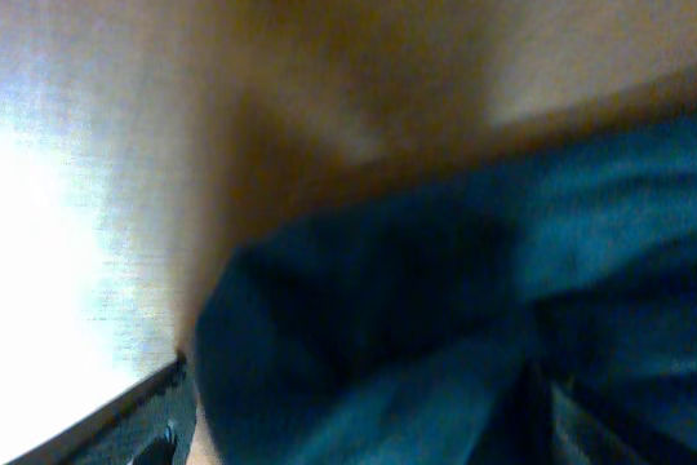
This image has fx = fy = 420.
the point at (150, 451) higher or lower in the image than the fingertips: lower
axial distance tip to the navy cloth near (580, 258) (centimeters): 1.2
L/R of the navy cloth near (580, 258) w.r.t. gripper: right
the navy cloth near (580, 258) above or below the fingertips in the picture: above
